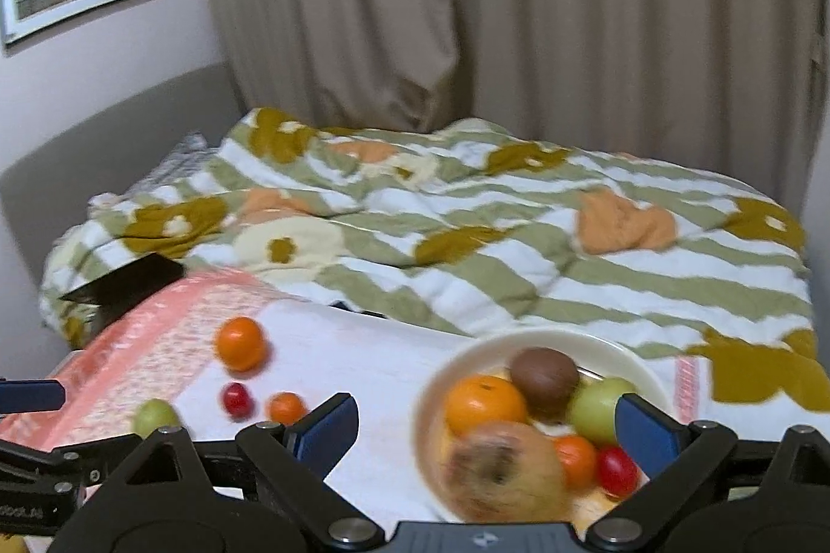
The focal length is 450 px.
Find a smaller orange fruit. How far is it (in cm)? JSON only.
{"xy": [576, 454], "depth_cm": 28.0}
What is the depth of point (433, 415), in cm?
33.9
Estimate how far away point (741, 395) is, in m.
0.448
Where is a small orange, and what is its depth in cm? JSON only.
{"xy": [478, 399], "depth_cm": 30.5}
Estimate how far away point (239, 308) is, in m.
0.486
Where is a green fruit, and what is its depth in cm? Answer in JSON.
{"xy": [592, 405], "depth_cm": 30.1}
